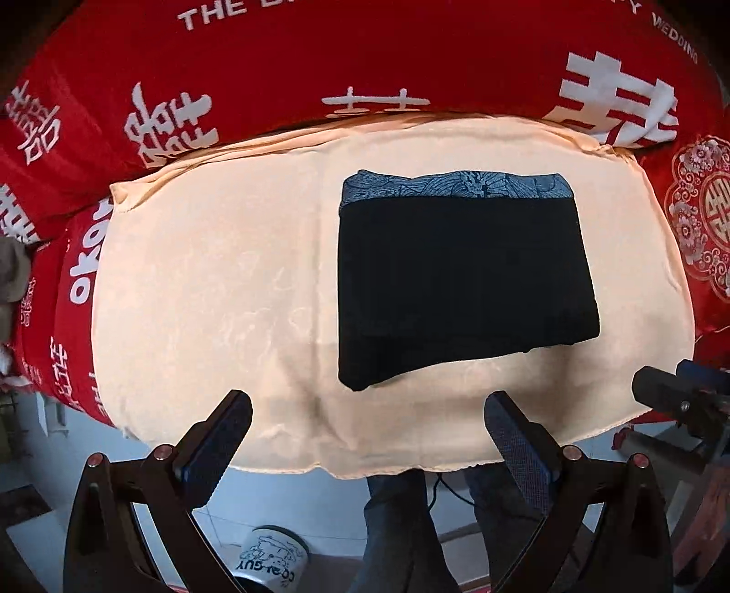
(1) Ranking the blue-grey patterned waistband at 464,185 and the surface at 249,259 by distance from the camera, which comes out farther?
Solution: The surface at 249,259
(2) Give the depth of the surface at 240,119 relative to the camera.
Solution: Approx. 31.7 cm
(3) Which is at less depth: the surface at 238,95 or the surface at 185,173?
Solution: The surface at 238,95
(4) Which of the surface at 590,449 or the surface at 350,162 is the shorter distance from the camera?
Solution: The surface at 350,162
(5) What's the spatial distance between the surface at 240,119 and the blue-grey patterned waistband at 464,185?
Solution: Approx. 33.0 cm
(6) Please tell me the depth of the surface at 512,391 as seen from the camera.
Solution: Approx. 30.6 cm
